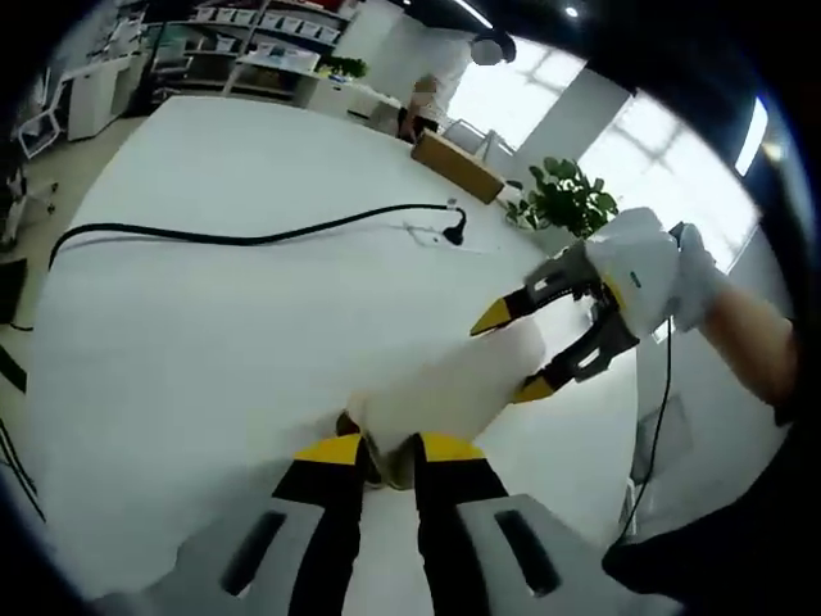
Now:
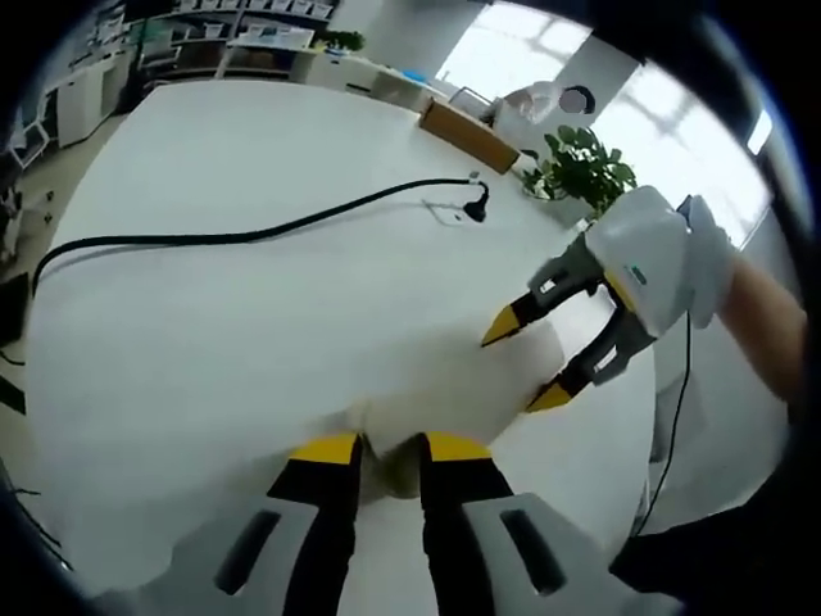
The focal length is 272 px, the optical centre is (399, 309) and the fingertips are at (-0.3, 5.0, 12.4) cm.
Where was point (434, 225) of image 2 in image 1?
[413, 245]
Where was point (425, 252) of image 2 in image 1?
[403, 267]
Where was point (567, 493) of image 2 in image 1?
[555, 492]
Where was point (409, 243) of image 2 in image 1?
[389, 259]
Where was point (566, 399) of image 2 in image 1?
[549, 392]
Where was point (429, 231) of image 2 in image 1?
[409, 251]
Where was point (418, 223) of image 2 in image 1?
[399, 243]
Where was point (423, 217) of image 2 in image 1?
[404, 238]
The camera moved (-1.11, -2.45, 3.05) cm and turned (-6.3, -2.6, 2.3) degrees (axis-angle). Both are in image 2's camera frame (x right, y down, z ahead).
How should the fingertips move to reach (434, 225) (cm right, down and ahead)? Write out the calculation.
Same point in image 1: (413, 245)
Lens distortion: too large to triangulate
Estimated depth ≈ 32.0 cm
Right of the camera ≈ 4.2 cm
Down from the camera ≈ -10.3 cm
From the fingertips = (right, down, depth) - fingertips = (4.2, -10.3, 32.0) - (-0.3, 5.0, 12.4) = (4.5, -15.3, 19.6) cm
Would closing now pinch that exact spot? no
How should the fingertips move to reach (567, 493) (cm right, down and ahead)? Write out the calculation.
Same point in image 1: (555, 492)
Lens distortion: too large to triangulate
Estimated depth ≈ 18.3 cm
Right of the camera ≈ 16.7 cm
Down from the camera ≈ 18.3 cm
From the fingertips = (right, down, depth) - fingertips = (16.7, 18.3, 18.3) - (-0.3, 5.0, 12.4) = (17.0, 13.3, 5.9) cm
Would closing now pinch that exact spot? no
